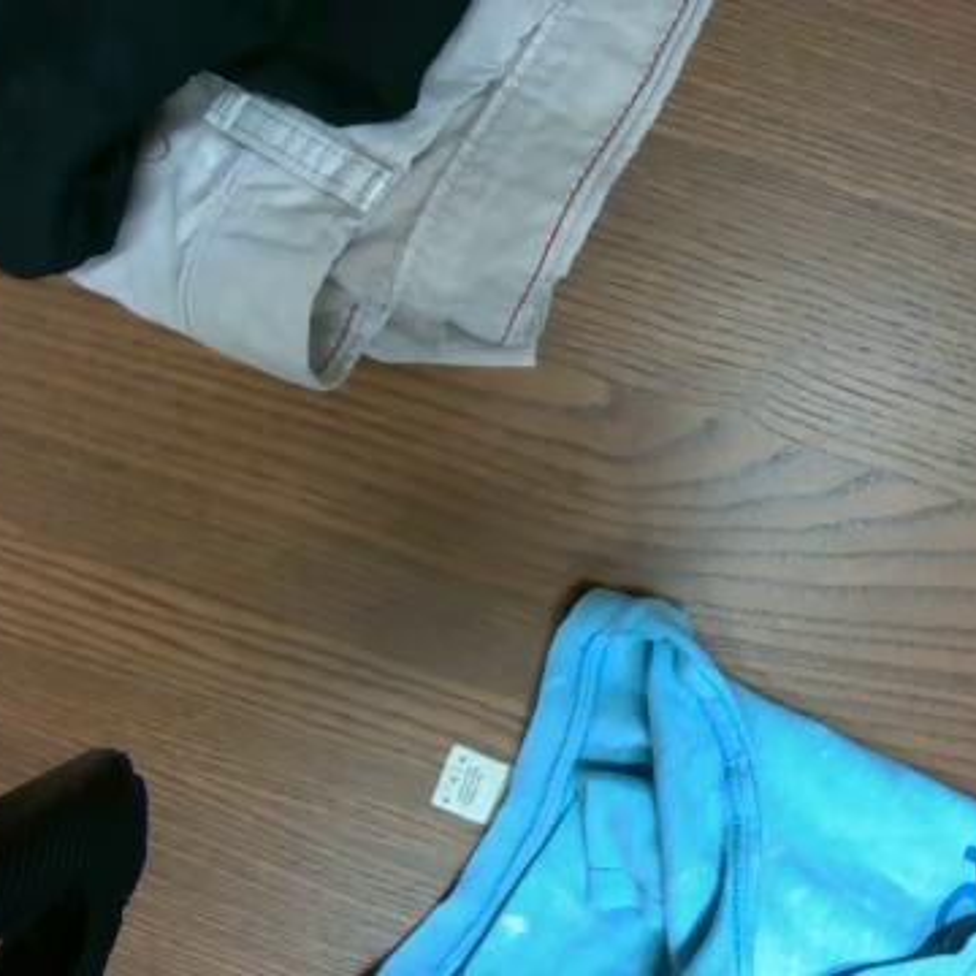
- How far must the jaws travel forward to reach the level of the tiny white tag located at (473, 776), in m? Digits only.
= 0.18
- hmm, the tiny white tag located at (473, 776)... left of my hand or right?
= left
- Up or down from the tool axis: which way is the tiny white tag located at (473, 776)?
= down
